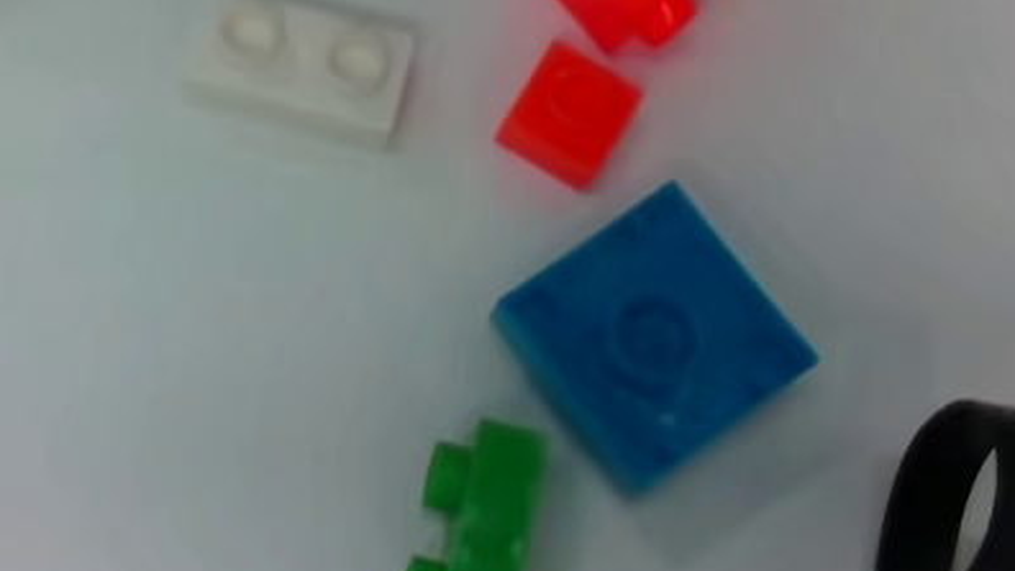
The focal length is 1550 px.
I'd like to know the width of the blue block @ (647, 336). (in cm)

3.3cm, roughly.

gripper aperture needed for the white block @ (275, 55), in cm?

Roughly 1.9cm.

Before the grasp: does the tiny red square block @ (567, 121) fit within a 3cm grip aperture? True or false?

true

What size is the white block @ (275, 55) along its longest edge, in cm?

My estimate is 3.1cm.

